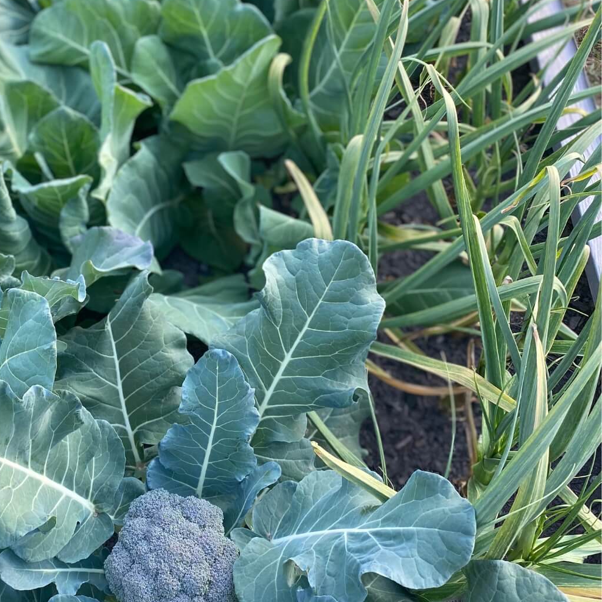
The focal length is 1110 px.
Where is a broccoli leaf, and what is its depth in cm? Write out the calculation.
Location: (351, 541)
Opposite edges: (236, 563), (473, 516)
Size in the image = sqrt((473 - 236)**2 + (563 - 516)**2) = 242 px
Real size ~ 19.3 cm
Depth = focal length * real size / size in the image = 1110 * 19.3 / 242 = 88.5 cm
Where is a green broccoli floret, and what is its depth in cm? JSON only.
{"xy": [171, 567], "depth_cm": 91.3}
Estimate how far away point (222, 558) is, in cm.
93.6
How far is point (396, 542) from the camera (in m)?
0.870
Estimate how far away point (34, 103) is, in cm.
127.0
